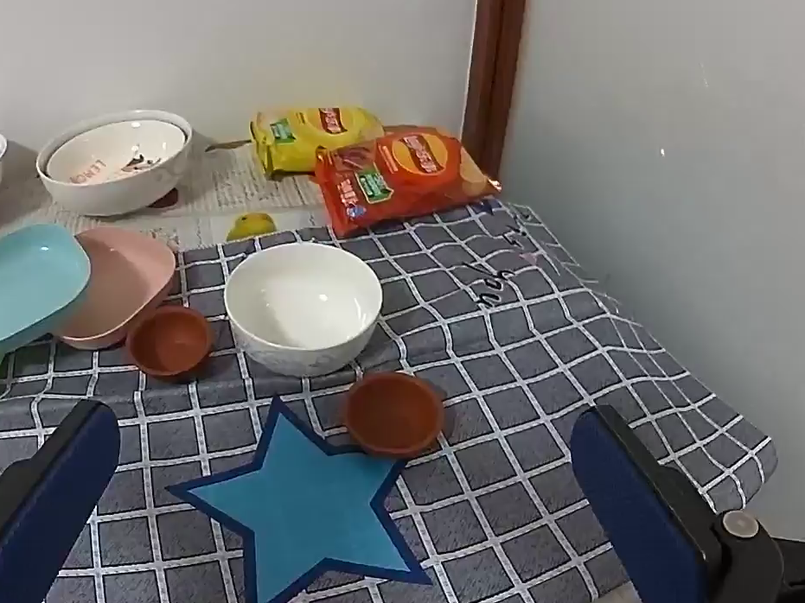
Prompt: From the viewpoint of someone looking out from the camera, is the blue plate @ (6,295) on their right or left? Return JSON.
Response: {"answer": "left"}

Prompt: Suppose the blue plate @ (6,295) gets flicked horizontally so it crosses the whole picture before leaving. Does it go left or right? Return JSON.
Response: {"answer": "right"}

